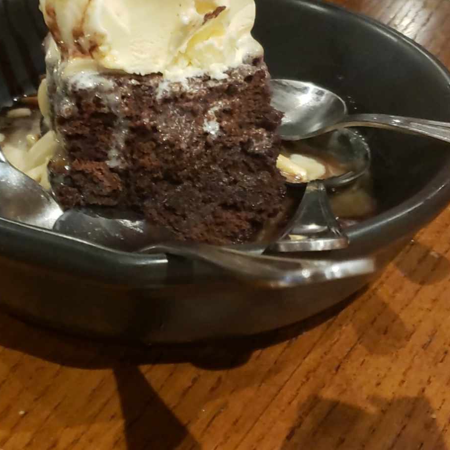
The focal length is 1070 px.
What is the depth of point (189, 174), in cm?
38.4
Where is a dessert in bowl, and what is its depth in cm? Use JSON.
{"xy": [156, 64], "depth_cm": 37.8}
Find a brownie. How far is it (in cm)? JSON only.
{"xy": [171, 149], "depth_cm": 38.0}
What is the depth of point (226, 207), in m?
0.392
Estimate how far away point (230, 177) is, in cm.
39.2
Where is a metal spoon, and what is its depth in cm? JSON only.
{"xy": [216, 256], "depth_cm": 29.0}
